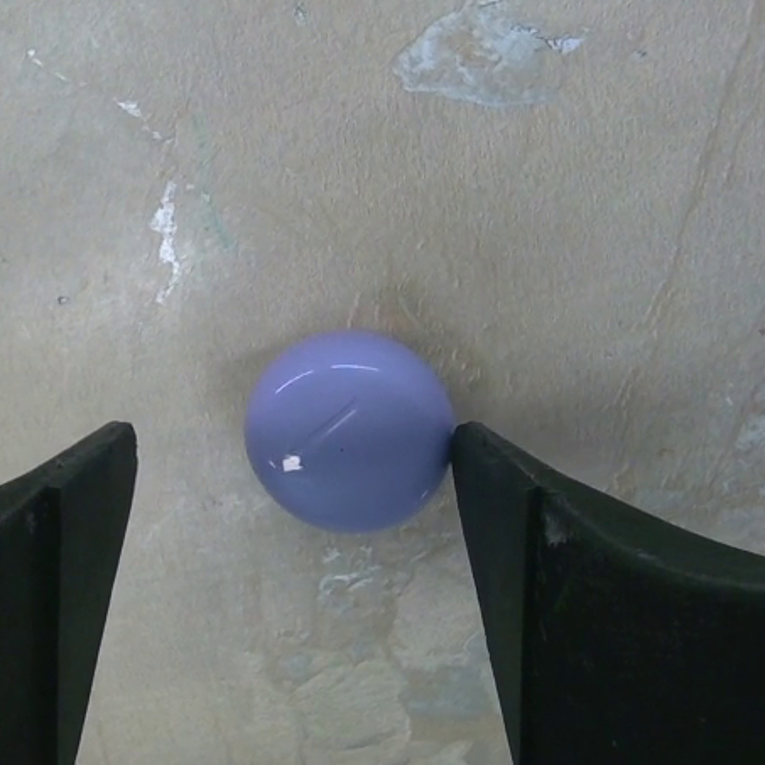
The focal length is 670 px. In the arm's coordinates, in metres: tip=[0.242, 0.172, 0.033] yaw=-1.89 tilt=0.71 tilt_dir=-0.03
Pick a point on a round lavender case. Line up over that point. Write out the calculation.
Round lavender case: at (348, 414)
Where the gripper would land: (294, 437)
Offset right in the picture ≈ 0.013 m
Offset up in the picture ≈ 0.006 m
Picture right, in the arm's axes = (cos(yaw), sin(yaw)) = (cos(-1.89), sin(-1.89)) = (-0.314, -0.949)
Picture up, in the arm's axes = (-sin(yaw), cos(yaw)) = (0.949, -0.314)
Move = offset right × picture right + offset up × picture up = 0.013 × (-0.314, -0.949) + 0.006 × (0.949, -0.314) = (0.002, -0.014) m
Goal = tip + move = (0.242, 0.172) + (0.002, -0.014) = (0.244, 0.158) m
Length of the move = √(0.002² + (-0.014)²) = 0.014 m
Already lined up (within 0.02 m)? 0.014 < 0.02, so yes
